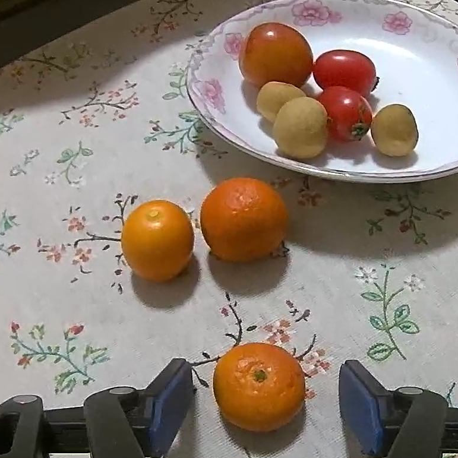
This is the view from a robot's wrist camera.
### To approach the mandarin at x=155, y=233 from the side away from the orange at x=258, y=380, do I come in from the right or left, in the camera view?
left

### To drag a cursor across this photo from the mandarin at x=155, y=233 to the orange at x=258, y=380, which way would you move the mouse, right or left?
right

